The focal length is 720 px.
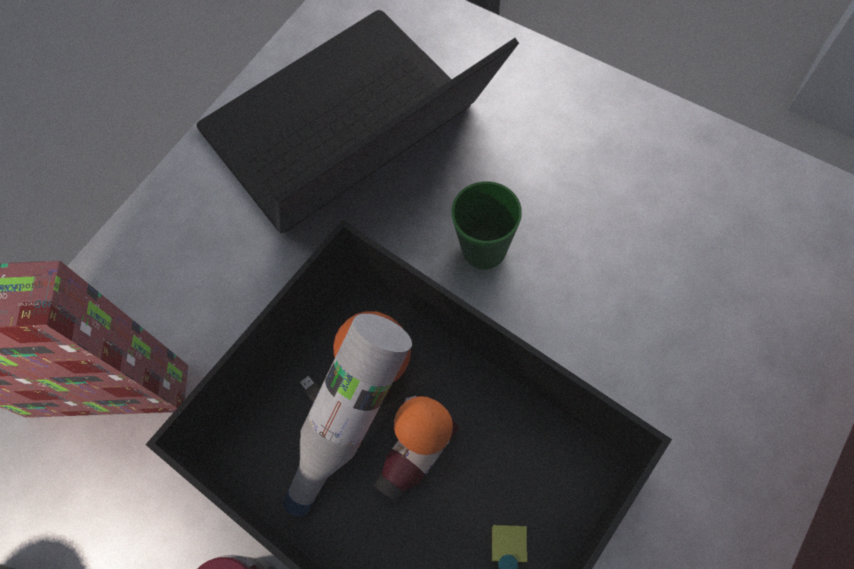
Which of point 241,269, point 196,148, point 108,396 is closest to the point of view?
point 108,396

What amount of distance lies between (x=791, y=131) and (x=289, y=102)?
1.529 m

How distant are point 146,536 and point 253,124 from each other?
1.731 feet

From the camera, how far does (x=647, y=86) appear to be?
0.971m

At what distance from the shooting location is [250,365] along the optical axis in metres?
0.775

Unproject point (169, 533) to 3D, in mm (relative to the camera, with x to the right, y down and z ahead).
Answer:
(-277, 268, 773)

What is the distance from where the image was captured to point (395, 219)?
91.1 cm

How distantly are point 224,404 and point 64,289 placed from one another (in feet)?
0.790

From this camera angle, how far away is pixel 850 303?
83.7 cm

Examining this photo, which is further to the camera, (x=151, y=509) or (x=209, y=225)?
(x=209, y=225)

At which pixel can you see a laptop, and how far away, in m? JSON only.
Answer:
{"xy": [338, 116], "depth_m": 0.963}

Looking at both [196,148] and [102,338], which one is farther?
[196,148]

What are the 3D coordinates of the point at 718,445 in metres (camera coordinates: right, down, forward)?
(0.317, 0.176, 0.781)

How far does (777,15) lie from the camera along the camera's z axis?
2.099 m

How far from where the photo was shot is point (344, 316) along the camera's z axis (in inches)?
33.82

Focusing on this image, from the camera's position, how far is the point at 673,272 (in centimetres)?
86.3

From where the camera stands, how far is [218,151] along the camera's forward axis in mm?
950

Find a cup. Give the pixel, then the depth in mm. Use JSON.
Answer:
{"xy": [486, 222], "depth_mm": 880}

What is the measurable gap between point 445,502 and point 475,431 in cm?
8.3
